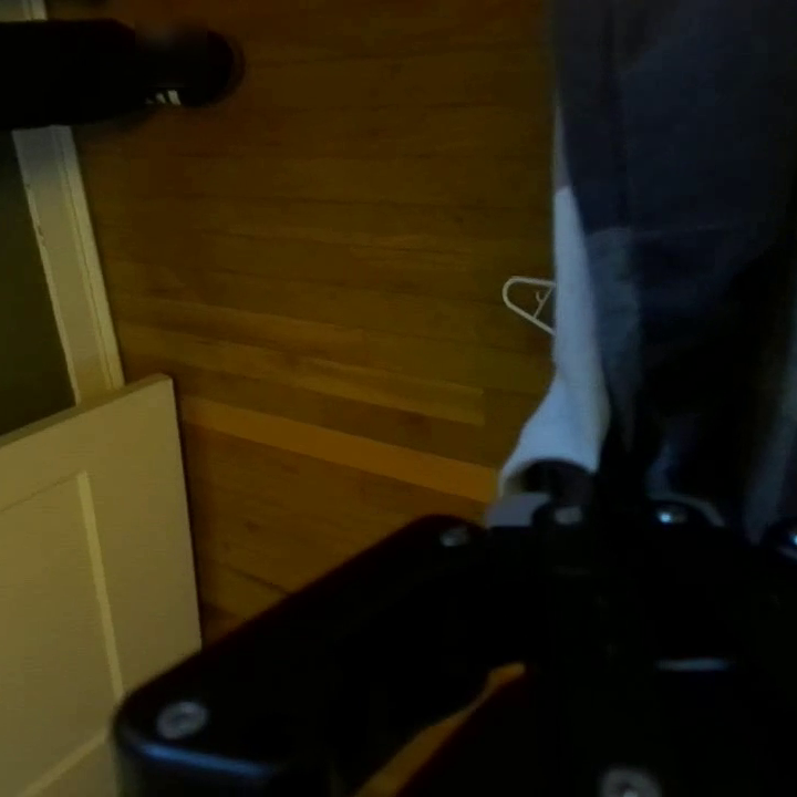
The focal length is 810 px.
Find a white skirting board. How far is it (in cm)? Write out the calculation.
Location: (47, 156)
Edges: (45, 267), (98, 255)
Apparent size = sqrt((98 - 45)^2 + (267 - 255)^2) = 54 px
True size: about 10.5 cm
Depth = focal length * true size / apparent size = 810 * 10.5 / 54 = 157.5 cm
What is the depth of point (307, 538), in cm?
164.1
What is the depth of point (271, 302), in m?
1.42
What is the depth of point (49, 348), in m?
1.65
